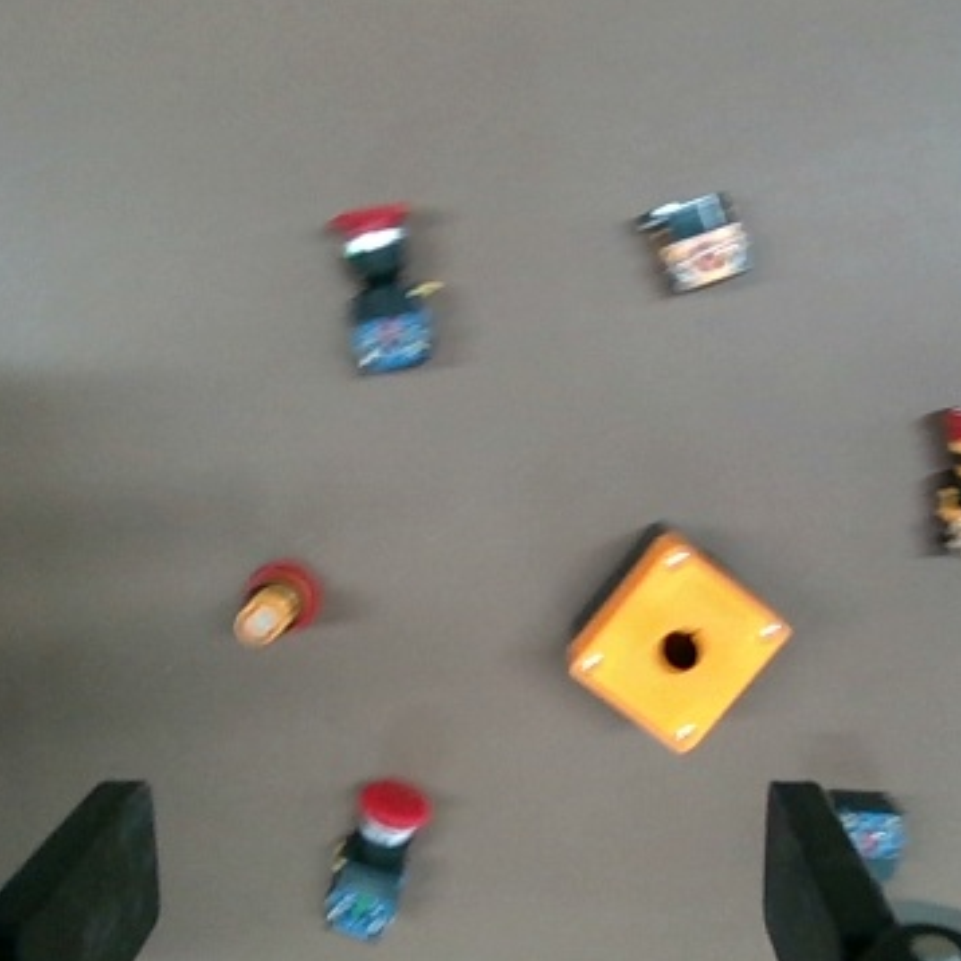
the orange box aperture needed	0.079 meters.
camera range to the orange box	0.502 meters.
